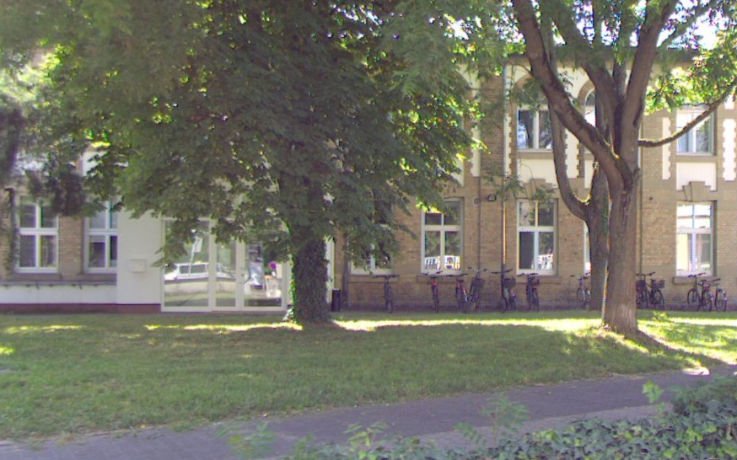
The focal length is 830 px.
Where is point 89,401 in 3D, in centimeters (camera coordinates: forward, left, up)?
(763, 241, -146)

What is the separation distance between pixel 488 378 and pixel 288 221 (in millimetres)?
5070

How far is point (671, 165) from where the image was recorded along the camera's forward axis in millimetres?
24889

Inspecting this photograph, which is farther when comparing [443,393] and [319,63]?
[319,63]

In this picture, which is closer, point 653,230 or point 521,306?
point 521,306

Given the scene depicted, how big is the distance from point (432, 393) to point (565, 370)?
6.65ft

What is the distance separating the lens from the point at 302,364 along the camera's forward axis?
32.2ft

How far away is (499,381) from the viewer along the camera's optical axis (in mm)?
8516

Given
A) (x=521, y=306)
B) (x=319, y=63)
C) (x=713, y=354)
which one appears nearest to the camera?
(x=713, y=354)

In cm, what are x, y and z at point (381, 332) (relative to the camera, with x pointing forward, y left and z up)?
(1305, -23, -155)

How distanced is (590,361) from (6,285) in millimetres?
18485

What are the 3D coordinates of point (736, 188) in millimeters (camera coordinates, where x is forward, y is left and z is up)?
(24735, -11483, 1267)

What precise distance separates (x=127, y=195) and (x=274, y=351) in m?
3.52

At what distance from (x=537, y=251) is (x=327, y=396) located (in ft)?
71.5

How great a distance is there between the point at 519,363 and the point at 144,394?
13.6 feet

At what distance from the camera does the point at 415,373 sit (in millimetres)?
8842

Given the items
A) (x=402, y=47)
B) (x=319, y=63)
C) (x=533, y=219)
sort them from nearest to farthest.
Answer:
(x=402, y=47), (x=319, y=63), (x=533, y=219)

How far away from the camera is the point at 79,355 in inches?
449

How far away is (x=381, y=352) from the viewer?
418 inches

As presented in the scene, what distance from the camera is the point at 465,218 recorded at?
2499cm

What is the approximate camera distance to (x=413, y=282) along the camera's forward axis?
81.9ft

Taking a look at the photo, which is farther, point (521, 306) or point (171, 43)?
point (521, 306)

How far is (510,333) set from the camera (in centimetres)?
1213
